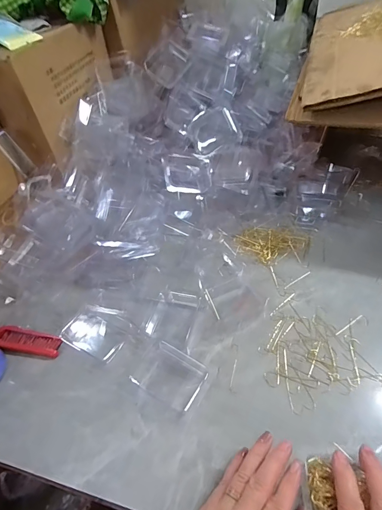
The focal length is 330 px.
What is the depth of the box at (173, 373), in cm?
39.5
